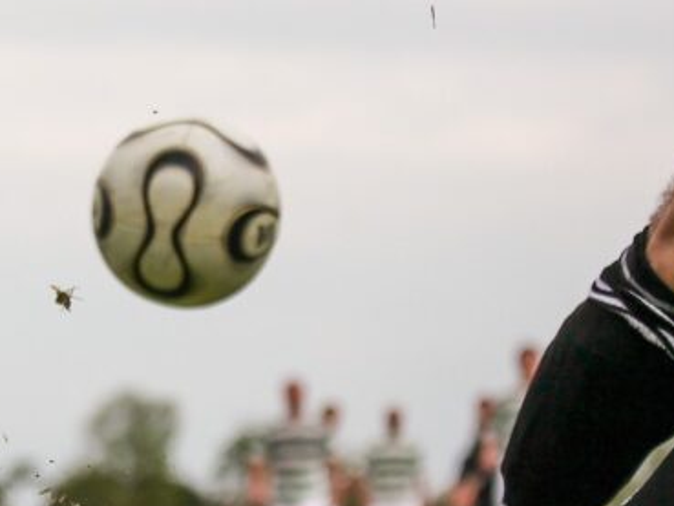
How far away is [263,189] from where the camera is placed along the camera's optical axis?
5.14 m

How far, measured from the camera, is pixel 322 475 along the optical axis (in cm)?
2213

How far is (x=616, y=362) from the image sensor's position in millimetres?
4374

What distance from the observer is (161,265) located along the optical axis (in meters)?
5.05

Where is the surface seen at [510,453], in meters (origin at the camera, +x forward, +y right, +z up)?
(4.62, 0.36, -0.42)

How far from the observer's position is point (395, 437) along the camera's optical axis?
23496mm

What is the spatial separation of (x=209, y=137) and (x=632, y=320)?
4.12ft

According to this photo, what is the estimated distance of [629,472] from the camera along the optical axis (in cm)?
453

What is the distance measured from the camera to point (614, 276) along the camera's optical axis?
4.44 metres

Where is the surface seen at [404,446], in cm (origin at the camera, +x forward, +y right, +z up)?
(2360, 72, -207)

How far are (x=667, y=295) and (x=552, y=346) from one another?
34cm

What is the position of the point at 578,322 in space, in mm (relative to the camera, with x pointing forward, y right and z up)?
(4495, 484, -141)

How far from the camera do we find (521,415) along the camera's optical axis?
4611 mm

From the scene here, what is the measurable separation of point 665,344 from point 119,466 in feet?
11.8

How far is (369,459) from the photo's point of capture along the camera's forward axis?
2397 cm
